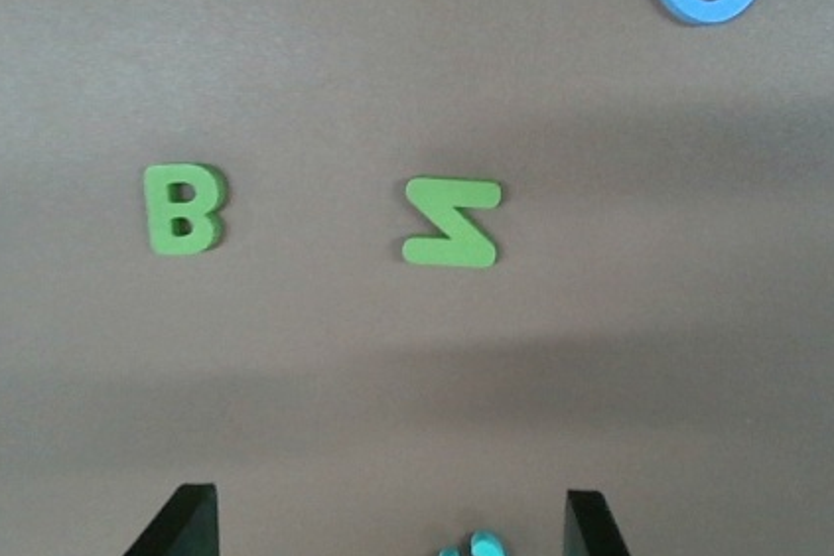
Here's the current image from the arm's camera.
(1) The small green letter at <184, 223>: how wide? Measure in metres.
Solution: 0.024
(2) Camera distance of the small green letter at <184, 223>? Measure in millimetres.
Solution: 268
